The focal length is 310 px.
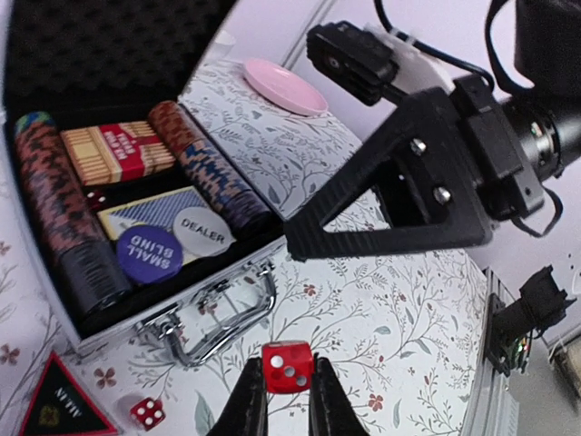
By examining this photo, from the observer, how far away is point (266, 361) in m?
0.086

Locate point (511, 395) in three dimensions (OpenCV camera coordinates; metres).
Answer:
(0.342, 0.278, 0.330)

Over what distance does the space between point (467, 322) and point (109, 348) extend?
464 mm

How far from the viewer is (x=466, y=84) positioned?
0.339ft

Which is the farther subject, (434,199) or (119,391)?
(119,391)

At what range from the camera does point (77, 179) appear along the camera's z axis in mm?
199

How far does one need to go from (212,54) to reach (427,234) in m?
0.520

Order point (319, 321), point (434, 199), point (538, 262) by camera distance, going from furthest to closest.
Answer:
point (538, 262) > point (319, 321) > point (434, 199)

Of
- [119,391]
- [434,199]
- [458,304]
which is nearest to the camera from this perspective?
[434,199]

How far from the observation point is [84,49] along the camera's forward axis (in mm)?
198

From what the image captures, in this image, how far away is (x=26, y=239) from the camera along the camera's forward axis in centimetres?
14.1

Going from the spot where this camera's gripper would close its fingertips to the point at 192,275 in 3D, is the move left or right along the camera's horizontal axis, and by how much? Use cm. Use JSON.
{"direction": "left", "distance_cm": 6.2}

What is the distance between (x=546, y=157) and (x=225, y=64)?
595 millimetres

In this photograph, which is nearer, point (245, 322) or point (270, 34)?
point (245, 322)

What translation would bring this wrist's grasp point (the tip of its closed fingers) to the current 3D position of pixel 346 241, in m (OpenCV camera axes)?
(0.022, -0.041, 0.024)

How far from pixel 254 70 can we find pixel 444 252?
0.508 meters

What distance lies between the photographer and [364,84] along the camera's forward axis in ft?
0.501

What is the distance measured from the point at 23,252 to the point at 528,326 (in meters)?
0.630

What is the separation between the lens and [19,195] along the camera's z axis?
152 mm

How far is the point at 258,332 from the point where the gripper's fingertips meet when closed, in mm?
139

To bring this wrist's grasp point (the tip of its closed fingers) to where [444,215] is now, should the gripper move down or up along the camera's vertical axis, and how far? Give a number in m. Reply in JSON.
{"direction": "up", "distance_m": 0.051}

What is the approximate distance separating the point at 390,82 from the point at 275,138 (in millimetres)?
315

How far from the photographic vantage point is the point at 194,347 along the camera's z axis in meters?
0.191

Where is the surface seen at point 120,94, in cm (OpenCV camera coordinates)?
(-16.5, -11.7, 26.0)

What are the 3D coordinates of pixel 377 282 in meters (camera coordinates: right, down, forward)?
(0.106, 0.082, 0.349)

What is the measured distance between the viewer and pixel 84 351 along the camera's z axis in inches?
4.99

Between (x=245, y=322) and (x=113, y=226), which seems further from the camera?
(x=245, y=322)
